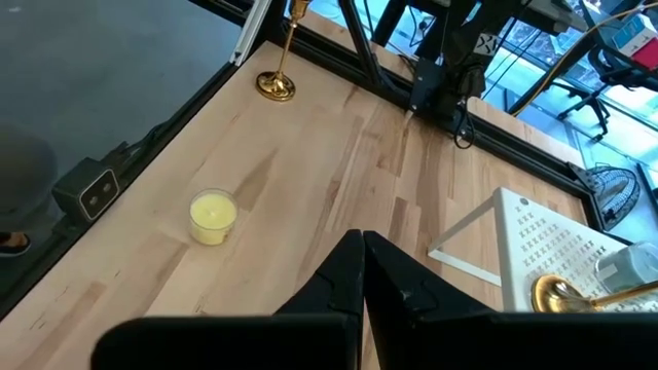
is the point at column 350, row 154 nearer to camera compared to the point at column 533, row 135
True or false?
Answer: true
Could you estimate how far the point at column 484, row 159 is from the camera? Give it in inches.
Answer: 25.9 inches
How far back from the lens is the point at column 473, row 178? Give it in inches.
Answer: 24.1 inches
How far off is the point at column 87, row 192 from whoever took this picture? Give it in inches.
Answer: 12.3 inches
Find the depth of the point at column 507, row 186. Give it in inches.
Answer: 25.0 inches
